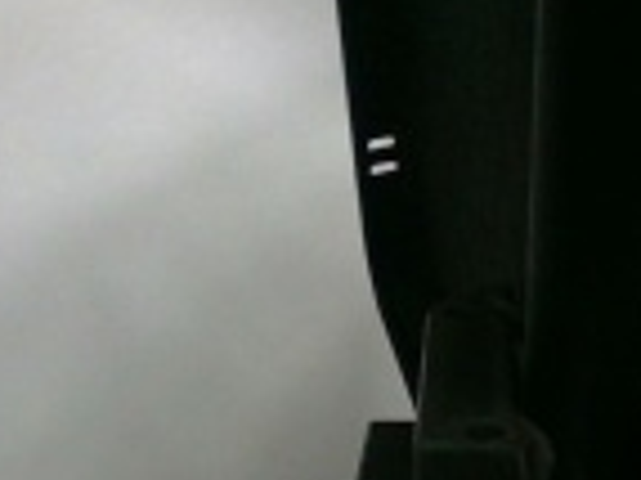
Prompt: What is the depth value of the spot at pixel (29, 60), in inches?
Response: Roughly 11.6 in.

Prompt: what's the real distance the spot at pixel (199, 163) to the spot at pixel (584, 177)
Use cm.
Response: Roughly 20.5 cm.

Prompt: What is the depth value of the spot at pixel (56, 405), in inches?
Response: Roughly 8.3 in.

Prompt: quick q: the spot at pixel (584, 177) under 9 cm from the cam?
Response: Yes.

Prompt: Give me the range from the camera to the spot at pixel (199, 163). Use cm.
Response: Roughly 26.8 cm.

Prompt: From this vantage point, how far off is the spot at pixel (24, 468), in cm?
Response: Roughly 20.1 cm.

